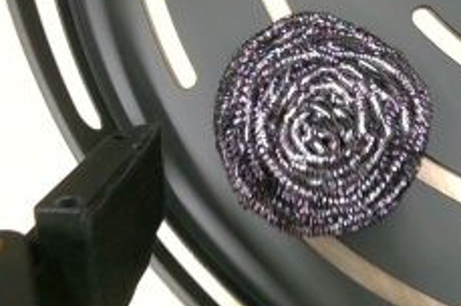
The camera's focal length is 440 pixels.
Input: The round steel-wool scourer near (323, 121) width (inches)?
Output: 2.3 in
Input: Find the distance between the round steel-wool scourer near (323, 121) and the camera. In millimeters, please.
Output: 111 mm
